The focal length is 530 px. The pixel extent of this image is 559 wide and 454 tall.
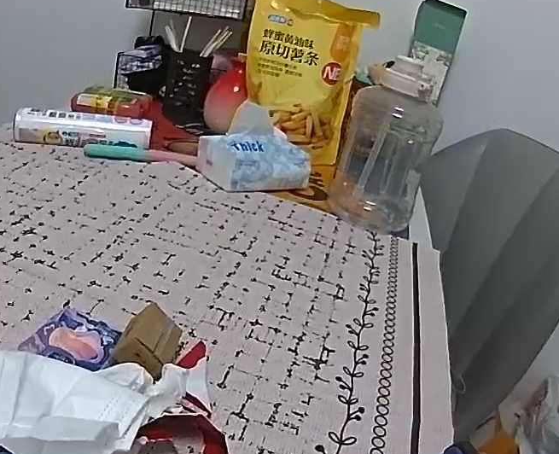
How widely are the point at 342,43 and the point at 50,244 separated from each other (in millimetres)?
560

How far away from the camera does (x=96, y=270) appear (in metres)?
0.447

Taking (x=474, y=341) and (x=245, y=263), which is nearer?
(x=245, y=263)

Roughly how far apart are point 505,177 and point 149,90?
0.733m

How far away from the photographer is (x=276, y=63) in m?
0.824

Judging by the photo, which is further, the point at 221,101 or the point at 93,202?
the point at 221,101

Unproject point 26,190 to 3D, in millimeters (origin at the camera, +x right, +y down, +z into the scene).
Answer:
(-289, -49, 556)

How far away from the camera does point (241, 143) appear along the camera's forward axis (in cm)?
68.3

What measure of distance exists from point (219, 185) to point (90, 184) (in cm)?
17.2

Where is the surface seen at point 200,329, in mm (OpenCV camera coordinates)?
(-62, 81, 408)

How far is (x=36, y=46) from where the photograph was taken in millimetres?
1212

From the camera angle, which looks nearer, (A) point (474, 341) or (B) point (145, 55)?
(A) point (474, 341)

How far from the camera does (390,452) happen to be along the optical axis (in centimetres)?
33.7

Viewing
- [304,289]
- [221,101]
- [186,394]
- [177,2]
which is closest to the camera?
[186,394]

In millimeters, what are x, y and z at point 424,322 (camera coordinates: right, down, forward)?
(148, 93, 513)

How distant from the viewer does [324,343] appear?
1.429 ft

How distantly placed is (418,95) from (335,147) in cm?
28.5

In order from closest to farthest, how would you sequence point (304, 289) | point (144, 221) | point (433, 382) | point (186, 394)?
point (186, 394), point (433, 382), point (304, 289), point (144, 221)

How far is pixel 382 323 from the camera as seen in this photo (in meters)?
0.490

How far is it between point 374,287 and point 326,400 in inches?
8.02

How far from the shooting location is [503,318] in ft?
2.785

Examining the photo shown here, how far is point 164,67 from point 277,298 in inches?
28.29

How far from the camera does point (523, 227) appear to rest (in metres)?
0.904
